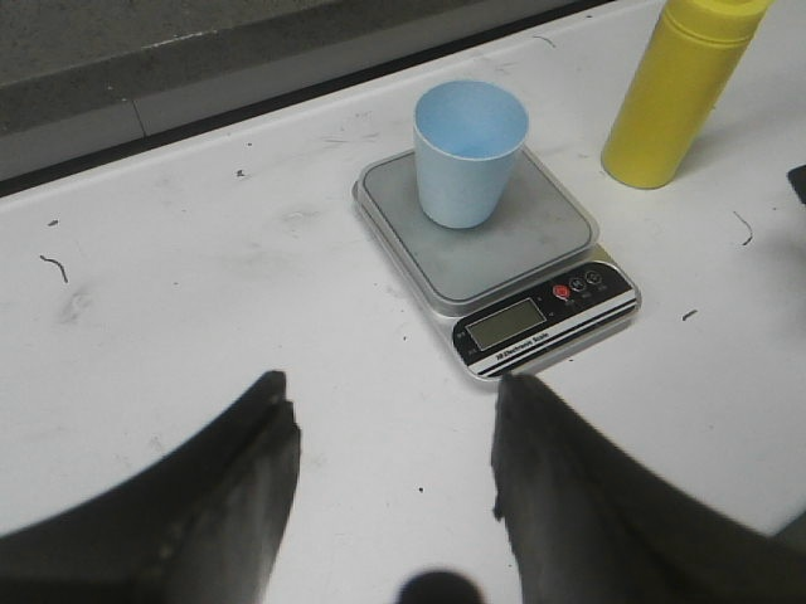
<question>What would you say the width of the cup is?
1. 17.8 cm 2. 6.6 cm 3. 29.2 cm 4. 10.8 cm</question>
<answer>2. 6.6 cm</answer>
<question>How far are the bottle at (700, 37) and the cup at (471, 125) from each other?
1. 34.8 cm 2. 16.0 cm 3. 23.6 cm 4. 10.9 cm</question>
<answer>2. 16.0 cm</answer>
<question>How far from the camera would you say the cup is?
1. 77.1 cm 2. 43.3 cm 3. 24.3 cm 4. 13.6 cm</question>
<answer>2. 43.3 cm</answer>
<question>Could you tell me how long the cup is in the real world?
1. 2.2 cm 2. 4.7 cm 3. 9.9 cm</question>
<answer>3. 9.9 cm</answer>
